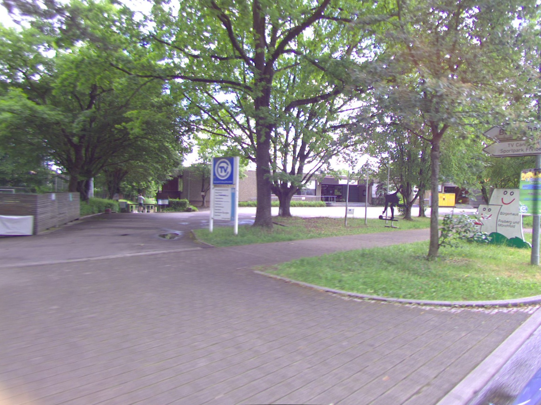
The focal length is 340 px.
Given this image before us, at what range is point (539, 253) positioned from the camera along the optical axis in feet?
27.1

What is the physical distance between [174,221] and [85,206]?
326 inches

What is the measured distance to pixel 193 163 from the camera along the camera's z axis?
3475 centimetres

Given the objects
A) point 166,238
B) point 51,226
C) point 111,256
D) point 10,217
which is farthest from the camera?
point 51,226

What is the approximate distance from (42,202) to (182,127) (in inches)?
616

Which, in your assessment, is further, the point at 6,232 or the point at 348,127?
the point at 6,232

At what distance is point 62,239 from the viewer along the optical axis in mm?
11794

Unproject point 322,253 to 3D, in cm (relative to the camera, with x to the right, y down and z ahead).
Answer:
(138, 130, 888)

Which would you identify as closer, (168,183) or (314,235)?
(314,235)

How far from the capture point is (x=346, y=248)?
29.9 ft

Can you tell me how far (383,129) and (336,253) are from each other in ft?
10.3

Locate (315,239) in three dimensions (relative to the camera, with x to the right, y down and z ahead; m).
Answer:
(1.66, 1.30, 12.30)

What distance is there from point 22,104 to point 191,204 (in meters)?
24.2

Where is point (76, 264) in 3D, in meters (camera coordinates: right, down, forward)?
(-4.16, 1.27, 7.40)

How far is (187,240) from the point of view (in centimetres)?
1156

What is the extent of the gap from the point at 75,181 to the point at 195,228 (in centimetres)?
1544

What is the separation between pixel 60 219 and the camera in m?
16.9

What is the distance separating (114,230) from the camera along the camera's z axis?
15.0 m

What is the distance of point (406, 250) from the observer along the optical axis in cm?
778

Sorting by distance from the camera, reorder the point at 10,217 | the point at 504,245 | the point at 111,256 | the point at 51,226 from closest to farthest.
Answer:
1. the point at 111,256
2. the point at 504,245
3. the point at 10,217
4. the point at 51,226

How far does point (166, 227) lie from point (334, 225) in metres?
8.44

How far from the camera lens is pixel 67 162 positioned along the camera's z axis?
2516 centimetres

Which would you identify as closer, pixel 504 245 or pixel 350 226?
pixel 504 245
